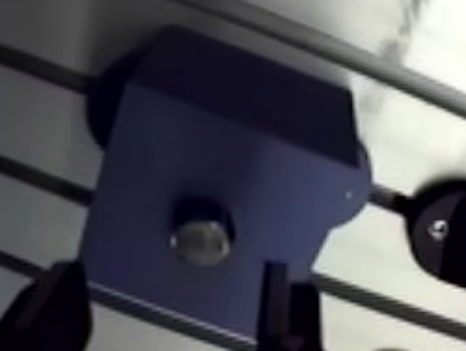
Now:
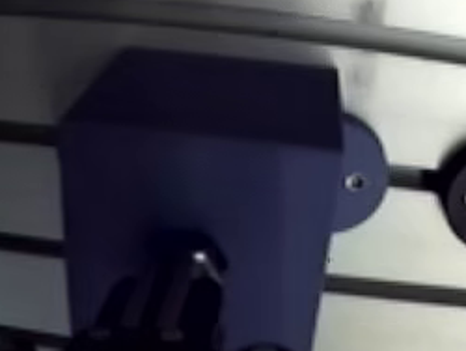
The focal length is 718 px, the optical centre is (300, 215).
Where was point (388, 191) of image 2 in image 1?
[366, 206]
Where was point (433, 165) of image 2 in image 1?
[408, 192]
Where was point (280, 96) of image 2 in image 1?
[306, 106]
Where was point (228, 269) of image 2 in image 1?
[234, 243]
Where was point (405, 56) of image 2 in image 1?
[411, 96]
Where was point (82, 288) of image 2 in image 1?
[98, 230]
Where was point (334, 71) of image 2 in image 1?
[349, 94]
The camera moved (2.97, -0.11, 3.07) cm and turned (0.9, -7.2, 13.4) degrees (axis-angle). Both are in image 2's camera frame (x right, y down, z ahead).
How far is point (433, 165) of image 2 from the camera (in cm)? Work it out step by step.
Match in image 1: (408, 192)
Lens distortion: small
With the camera's turn undone = (408, 192) rotated by (-0.9, 7.2, -13.4) degrees = (494, 167)
Disparity in x = 494 − 433 = 61 px
Pixels from centre = 494 − 300 = 194 px
Depth = (focal length × move right − pixels from centre × move ahead) ÷ disparity = (718 × 2.97 − 194 × 3.07) ÷ 61 = (2132.46 − 595.58) ÷ 61 = 1536.88 ÷ 61 = 25.2 cm
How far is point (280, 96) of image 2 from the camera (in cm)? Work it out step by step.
Match in image 1: (306, 106)
Lens distortion: small
With the camera's turn undone = (306, 106) rotated by (-0.9, 7.2, -13.4) degrees = (371, 108)
Disparity in x = 371 − 280 = 91 px
Pixels from centre = 371 − 300 = 71 px
Depth = (focal length × move right − pixels from centre × move ahead) ÷ disparity = (718 × 2.97 − 71 × 3.07) ÷ 91 = (2132.46 − 217.97) ÷ 91 = 1914.49 ÷ 91 = 21.0 cm
